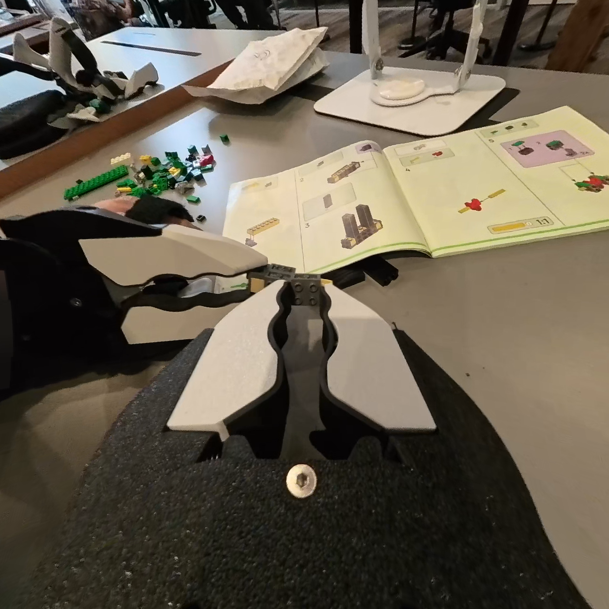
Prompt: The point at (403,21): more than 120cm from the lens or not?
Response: yes

